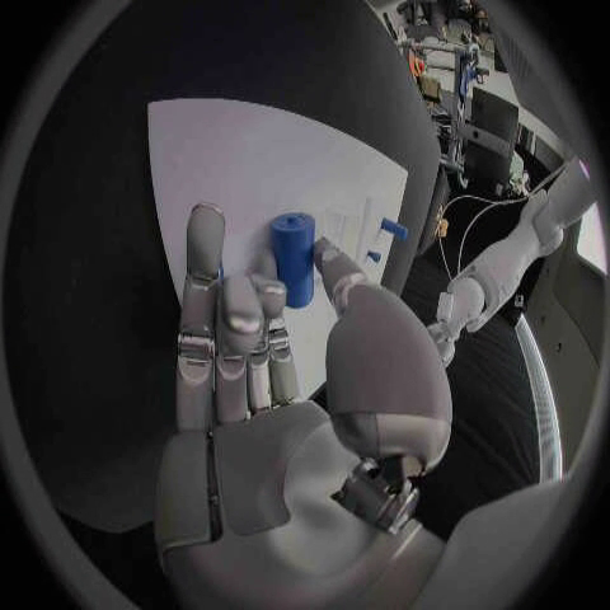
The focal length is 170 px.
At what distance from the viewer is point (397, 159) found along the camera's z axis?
0.712ft

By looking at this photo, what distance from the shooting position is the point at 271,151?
0.326 feet

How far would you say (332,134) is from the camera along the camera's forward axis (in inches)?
4.81

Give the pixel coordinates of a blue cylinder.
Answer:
[294,254]

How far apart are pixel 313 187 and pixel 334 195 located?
3.2 cm

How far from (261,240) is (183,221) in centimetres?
5.8

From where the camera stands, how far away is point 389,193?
23.4cm

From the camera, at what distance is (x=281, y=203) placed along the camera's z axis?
12.3cm

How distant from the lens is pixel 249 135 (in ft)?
0.279

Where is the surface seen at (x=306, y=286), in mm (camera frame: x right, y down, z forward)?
(6, -12, 144)

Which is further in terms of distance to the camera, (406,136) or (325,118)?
(406,136)

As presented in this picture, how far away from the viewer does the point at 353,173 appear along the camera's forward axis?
0.160m

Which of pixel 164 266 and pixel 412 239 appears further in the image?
pixel 412 239

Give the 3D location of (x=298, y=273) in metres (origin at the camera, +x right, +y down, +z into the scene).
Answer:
(-0.002, -0.019, 0.133)

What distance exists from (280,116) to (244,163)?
3.8 centimetres

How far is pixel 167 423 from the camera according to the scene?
0.429ft

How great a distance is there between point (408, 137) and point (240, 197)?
32.0cm

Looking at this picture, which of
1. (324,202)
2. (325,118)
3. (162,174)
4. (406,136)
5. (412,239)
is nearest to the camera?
(162,174)
